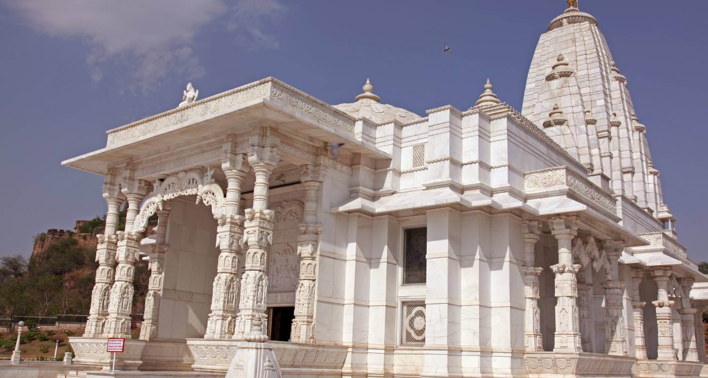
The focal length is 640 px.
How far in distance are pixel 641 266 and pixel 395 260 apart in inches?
411

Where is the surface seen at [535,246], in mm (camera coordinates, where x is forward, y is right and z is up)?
(19875, 5642, -1783)

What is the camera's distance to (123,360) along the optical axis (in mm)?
17000

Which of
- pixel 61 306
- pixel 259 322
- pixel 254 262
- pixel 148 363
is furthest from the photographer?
pixel 61 306

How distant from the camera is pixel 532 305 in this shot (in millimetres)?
16547

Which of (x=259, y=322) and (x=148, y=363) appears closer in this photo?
(x=259, y=322)

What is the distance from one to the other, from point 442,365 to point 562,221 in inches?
193

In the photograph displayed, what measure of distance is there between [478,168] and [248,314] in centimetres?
706

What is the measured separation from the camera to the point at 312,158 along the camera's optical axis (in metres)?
16.9

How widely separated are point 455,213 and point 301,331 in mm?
4919

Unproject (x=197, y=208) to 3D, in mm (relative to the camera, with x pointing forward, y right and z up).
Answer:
(20781, -5101, -637)

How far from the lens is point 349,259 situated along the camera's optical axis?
17.1 m

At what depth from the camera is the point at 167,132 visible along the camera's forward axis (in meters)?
16.5

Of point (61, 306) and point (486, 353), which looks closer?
point (486, 353)

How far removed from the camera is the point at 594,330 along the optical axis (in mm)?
19609

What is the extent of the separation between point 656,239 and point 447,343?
12.6 m

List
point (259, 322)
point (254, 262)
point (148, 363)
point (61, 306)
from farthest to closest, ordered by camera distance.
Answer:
point (61, 306), point (148, 363), point (254, 262), point (259, 322)

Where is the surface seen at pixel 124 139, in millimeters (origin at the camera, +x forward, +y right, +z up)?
(19156, -6866, 1478)

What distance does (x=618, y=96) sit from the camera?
34.8m

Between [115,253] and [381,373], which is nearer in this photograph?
[381,373]

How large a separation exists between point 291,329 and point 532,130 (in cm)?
949

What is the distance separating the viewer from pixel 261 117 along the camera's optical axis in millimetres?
15180

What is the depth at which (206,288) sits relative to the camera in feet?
67.2
